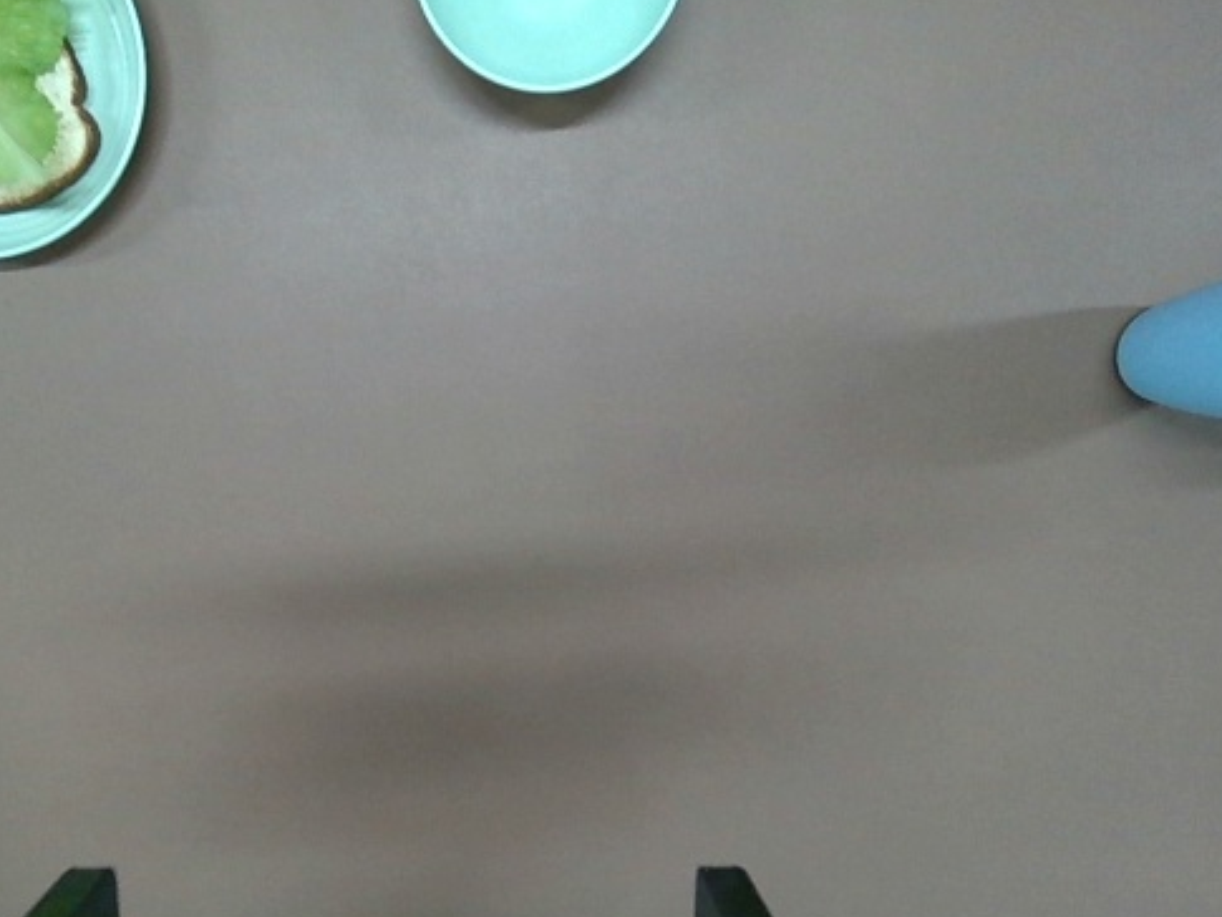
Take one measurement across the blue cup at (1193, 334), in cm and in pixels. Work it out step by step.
Actual size: about 6.2 cm
Edges: (1193, 293), (1193, 411)
Size in the image = 411 - 293 = 118 px
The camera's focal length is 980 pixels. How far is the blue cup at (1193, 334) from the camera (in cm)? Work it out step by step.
Depth = focal length * actual size / size in the image = 980 * 6.2 / 118 = 51.5 cm
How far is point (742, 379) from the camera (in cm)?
55.9
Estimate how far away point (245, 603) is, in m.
0.586
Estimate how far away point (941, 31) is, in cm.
52.3
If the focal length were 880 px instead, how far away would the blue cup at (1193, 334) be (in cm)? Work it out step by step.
Depth = focal length * actual size / size in the image = 880 * 6.2 / 118 = 46.2 cm
